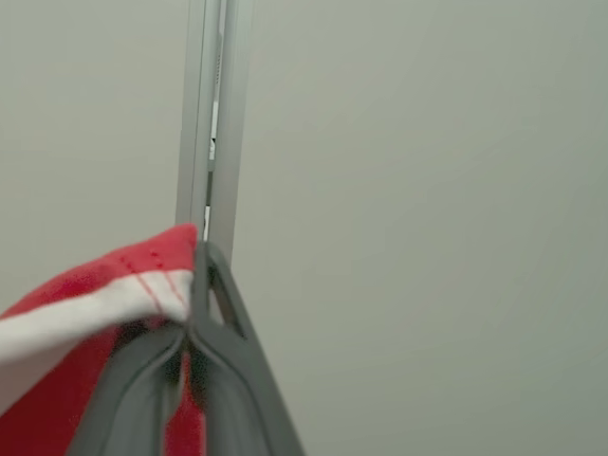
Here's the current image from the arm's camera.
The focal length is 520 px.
- viewer distance to the metal strip at [225, 2]: 0.597 meters
- the spot at pixel [481, 253] distance to camera: 0.639 meters
- est. distance the spot at pixel [581, 288] to the metal strip at [225, 2]: 0.506 meters
